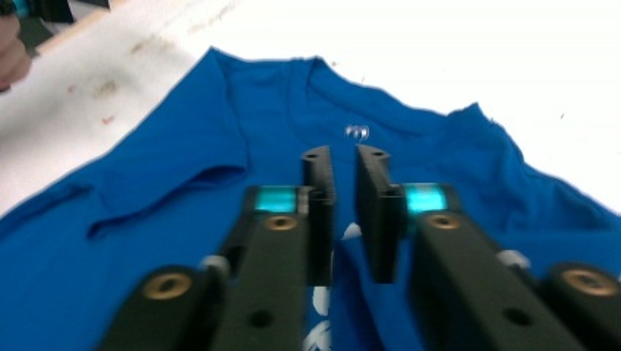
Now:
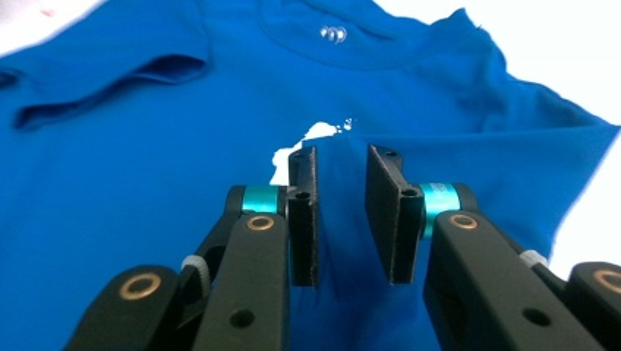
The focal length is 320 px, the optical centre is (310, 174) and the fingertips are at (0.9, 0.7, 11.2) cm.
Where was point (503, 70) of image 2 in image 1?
[520, 164]
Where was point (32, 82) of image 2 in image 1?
[101, 195]
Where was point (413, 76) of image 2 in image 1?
[436, 172]
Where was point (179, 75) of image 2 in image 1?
[223, 179]
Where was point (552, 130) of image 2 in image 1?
[573, 231]
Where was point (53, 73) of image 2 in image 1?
[116, 185]
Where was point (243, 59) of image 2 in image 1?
[278, 161]
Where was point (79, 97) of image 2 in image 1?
[142, 207]
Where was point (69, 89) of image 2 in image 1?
[133, 200]
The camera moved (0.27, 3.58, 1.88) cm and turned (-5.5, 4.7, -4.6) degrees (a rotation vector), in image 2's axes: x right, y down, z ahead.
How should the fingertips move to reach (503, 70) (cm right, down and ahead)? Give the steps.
Same point in image 1: (520, 164)
Lens distortion: small
Without the rotation = (520, 164) rotated by (5.5, -4.7, 4.6) degrees = (487, 150)
Disparity in y = 150 - 70 = 80 px
Pixels from centre = 150 - 174 = -24 px
Depth = (focal length · move down - pixels from centre · move ahead) / disparity = (320 · 3.58 - (-24) · 1.88) / 80 = (1145.6 - (-45.12)) / 80 = 1190.72 / 80 = 14.9 cm
Right of the camera ≈ 9.1 cm
Down from the camera ≈ -5.0 cm
From the fingertips = (right, down, depth) - fingertips = (9.1, -5.0, 14.9) - (0.9, 0.7, 11.2) = (8.2, -5.7, 3.7) cm
Would the fingertips close on that exact spot? no
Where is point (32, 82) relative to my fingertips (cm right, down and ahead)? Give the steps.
Same point in image 1: (101, 195)
Lens distortion: small
Without the rotation = (101, 195) rotated by (5.5, -4.7, 4.6) degrees = (61, 146)
Disparity in y = 146 - 82 = 64 px
Pixels from centre = 146 - 174 = -28 px
Depth = (focal length · move down - pixels from centre · move ahead) / disparity = (320 · 3.58 - (-28) · 1.88) / 64 = (1145.6 - (-52.64)) / 64 = 1198.24 / 64 = 18.7 cm
Right of the camera ≈ -16.4 cm
Down from the camera ≈ -5.5 cm
From the fingertips = (right, down, depth) - fingertips = (-16.4, -5.5, 18.7) - (0.9, 0.7, 11.2) = (-17.3, -6.2, 7.5) cm
Would the fingertips close on that exact spot? no
